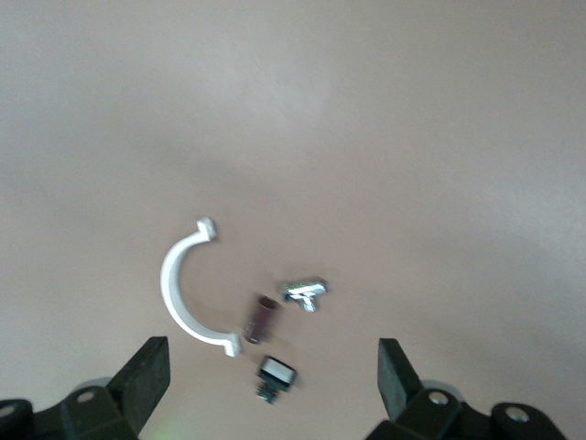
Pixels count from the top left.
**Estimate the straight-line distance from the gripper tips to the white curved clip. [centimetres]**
39.2 centimetres

